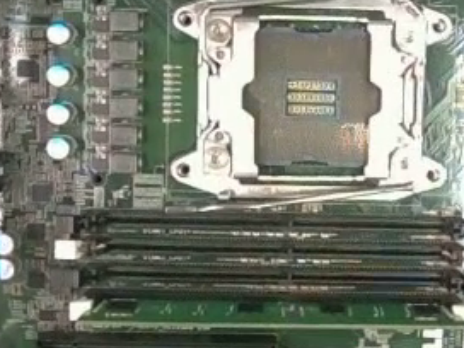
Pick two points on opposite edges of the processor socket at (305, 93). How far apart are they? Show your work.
Physical size ~ 8.4 cm
Edge pixels: (198, 93), (423, 93)
Size in pixels = 423 - 198 = 225 px
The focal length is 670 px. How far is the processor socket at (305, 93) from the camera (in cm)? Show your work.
Distance = focal length * physical size / size in pixels = 670 * 8.4 / 225 = 25.0 cm
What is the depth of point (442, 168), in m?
0.26
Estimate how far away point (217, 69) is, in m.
0.25
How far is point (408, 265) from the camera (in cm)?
25.6
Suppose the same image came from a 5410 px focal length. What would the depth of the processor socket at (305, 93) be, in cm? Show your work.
Distance = focal length * physical size / size in pixels = 5410 * 8.4 / 225 = 202.0 cm
